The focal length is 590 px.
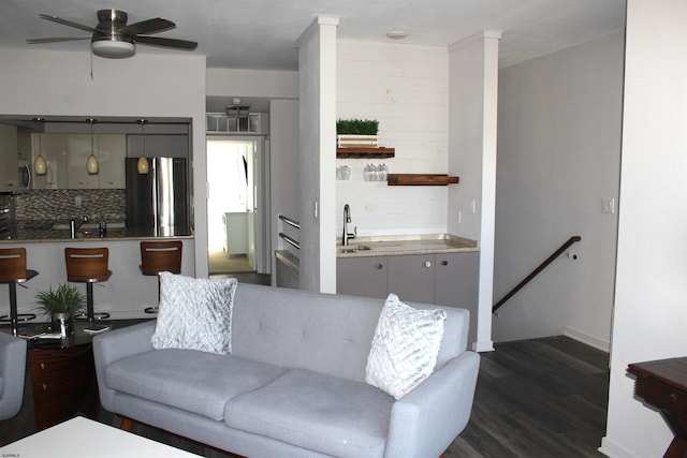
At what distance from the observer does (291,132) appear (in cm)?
759

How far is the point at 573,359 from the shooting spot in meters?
4.81

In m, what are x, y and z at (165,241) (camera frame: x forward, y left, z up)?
(5.95, 1.80, -0.13)

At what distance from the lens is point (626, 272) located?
10.1 feet

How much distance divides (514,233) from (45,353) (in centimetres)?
474

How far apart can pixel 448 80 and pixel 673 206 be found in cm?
310

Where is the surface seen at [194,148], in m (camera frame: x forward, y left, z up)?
(6.23, 1.58, 0.85)

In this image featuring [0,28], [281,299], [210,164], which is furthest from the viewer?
[210,164]

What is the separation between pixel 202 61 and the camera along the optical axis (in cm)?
618

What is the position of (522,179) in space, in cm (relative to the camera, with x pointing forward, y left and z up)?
(627, -191, 53)

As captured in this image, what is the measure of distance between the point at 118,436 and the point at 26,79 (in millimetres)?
4712

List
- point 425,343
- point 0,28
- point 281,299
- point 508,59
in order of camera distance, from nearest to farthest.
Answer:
point 425,343 → point 281,299 → point 0,28 → point 508,59

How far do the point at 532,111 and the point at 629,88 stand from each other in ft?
10.2

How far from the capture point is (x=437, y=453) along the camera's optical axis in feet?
8.71

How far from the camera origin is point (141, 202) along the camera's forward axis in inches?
335

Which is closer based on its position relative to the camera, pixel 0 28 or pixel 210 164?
pixel 0 28

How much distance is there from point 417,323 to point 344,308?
561mm

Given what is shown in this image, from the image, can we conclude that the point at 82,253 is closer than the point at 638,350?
No

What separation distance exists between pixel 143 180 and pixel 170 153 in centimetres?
58

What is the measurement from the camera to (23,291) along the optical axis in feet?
20.1

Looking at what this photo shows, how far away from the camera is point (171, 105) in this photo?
6.17 metres

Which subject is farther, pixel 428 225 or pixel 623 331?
pixel 428 225

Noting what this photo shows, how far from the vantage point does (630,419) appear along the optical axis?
10.0ft
